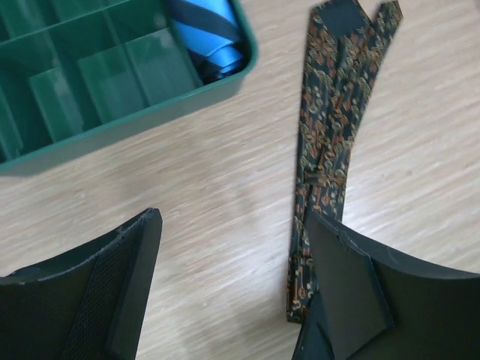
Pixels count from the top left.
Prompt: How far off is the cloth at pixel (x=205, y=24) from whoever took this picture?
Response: 269 mm

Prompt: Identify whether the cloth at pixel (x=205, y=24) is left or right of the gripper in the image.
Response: left

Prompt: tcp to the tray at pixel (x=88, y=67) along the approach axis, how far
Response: 244 mm

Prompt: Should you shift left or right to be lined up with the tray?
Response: left

